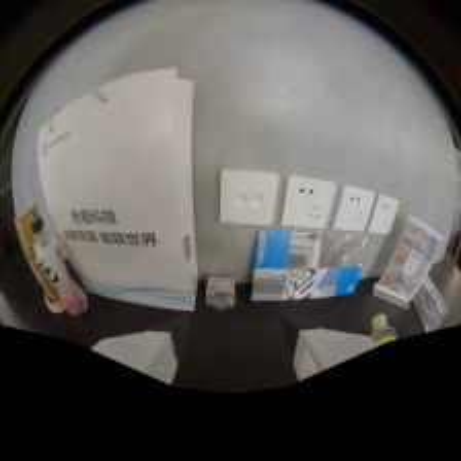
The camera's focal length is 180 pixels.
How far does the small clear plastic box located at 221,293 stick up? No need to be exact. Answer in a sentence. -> The small clear plastic box located at 221,293 rises 3 cm from the tabletop.
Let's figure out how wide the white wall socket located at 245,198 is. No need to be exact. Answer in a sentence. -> The real-world width of the white wall socket located at 245,198 is close to 9 cm.
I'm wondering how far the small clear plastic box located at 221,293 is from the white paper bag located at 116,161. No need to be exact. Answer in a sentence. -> The direct distance between the white paper bag located at 116,161 and the small clear plastic box located at 221,293 works out to 27 cm.
